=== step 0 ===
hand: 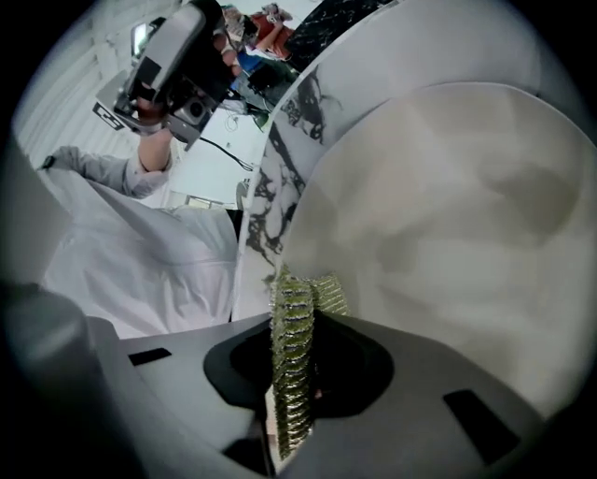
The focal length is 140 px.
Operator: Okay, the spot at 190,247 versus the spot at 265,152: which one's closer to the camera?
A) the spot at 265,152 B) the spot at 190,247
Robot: A) the spot at 265,152
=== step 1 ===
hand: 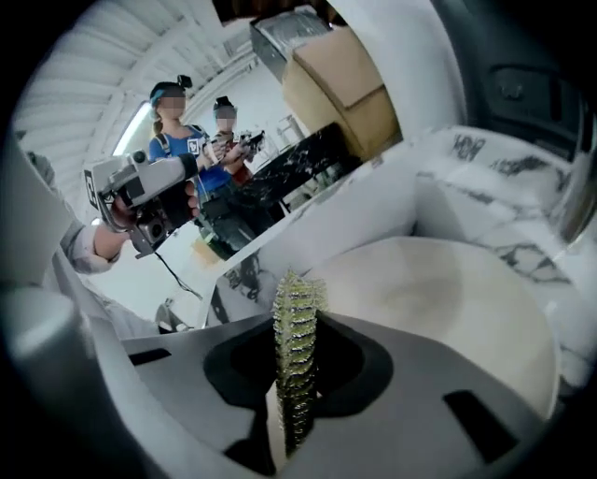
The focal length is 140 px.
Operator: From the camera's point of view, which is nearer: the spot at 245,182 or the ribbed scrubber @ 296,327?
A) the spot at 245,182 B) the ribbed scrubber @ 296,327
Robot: B) the ribbed scrubber @ 296,327
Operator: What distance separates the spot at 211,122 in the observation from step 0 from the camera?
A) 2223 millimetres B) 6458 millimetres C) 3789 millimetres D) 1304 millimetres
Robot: A) 2223 millimetres
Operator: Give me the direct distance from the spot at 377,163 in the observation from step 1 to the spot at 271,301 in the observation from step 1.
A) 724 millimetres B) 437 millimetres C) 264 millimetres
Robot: C) 264 millimetres
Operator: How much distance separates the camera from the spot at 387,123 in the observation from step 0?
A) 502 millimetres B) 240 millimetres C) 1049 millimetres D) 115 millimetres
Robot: D) 115 millimetres
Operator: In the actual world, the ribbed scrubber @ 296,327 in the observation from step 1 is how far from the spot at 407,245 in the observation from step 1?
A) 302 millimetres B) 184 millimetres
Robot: B) 184 millimetres
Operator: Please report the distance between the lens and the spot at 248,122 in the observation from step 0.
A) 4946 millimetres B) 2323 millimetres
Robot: B) 2323 millimetres
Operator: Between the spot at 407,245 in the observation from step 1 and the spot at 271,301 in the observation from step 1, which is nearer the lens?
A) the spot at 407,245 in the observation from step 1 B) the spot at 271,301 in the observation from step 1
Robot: A) the spot at 407,245 in the observation from step 1
